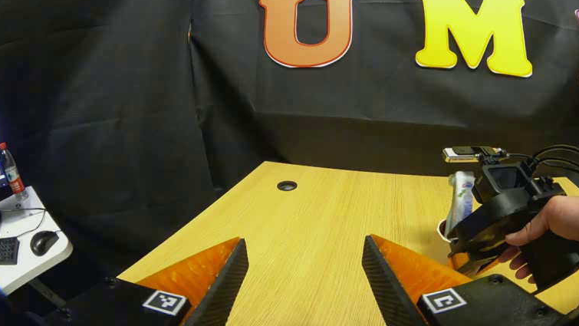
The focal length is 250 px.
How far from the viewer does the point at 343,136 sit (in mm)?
639

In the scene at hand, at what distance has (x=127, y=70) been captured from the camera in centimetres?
49.6

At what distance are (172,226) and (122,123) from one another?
0.392 m

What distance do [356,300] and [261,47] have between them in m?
0.725

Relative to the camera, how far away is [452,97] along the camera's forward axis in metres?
0.496

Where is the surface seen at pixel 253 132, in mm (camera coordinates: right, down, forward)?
(-114, -107, 747)

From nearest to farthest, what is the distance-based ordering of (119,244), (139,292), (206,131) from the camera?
(139,292), (119,244), (206,131)

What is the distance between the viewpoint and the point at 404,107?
554 millimetres

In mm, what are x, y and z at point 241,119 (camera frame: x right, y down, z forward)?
(-151, -153, 740)

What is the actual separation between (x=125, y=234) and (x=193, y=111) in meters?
0.484

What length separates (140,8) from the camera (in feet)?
1.477

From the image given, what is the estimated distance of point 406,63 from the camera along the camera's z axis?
51.7 centimetres

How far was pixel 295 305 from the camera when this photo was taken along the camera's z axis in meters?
0.261

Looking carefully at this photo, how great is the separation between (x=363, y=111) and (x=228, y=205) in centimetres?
42.3

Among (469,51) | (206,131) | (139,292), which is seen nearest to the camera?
(139,292)

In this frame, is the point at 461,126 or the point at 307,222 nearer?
the point at 307,222

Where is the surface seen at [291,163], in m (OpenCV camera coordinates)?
(0.004, 0.003, 0.733)

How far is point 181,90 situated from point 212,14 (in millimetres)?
301

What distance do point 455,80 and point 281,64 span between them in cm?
48.6

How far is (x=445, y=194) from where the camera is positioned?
0.487m

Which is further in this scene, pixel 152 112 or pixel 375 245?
pixel 152 112

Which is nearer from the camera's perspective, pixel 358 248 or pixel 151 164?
pixel 358 248

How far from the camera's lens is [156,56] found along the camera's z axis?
0.555 meters
